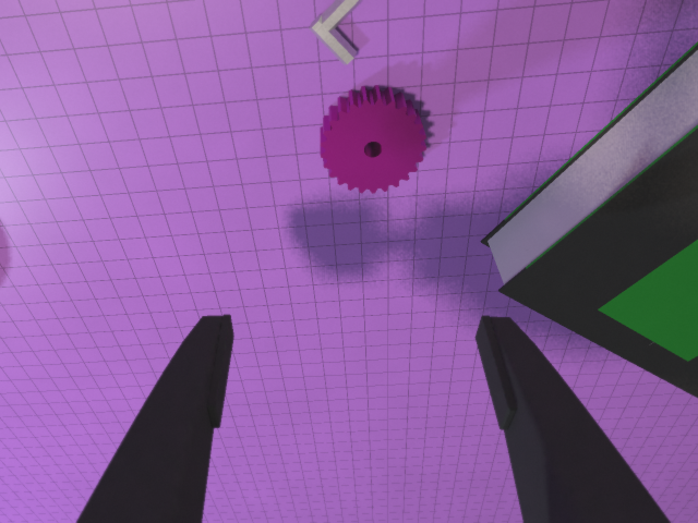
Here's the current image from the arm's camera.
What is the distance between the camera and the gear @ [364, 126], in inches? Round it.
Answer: I'd estimate 7 inches.
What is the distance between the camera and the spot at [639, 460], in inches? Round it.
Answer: I'd estimate 13 inches.
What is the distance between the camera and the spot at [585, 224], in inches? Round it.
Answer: I'd estimate 7 inches.
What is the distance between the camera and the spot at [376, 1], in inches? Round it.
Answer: I'd estimate 6 inches.
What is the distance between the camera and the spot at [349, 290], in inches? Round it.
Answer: I'd estimate 9 inches.
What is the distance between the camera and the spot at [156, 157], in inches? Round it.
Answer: I'd estimate 7 inches.
